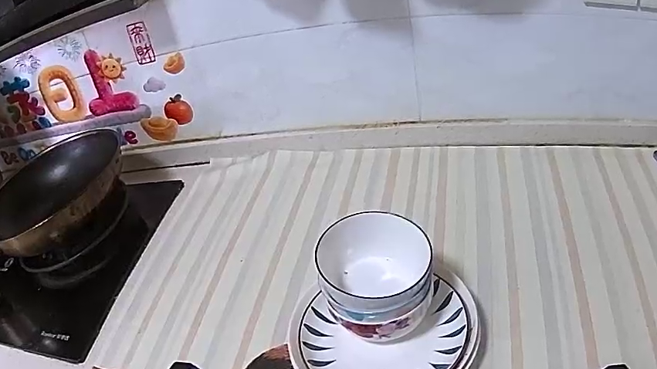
Which side of centre would the metal pan at x=69, y=180 appear on in a copy of this photo wrongly mirrored left-to-right once, right or left?
A: right B: left

A

If you stood opposite the camera facing the lens, which side is the metal pan at x=69, y=180 on, left or right?
A: left B: right

B

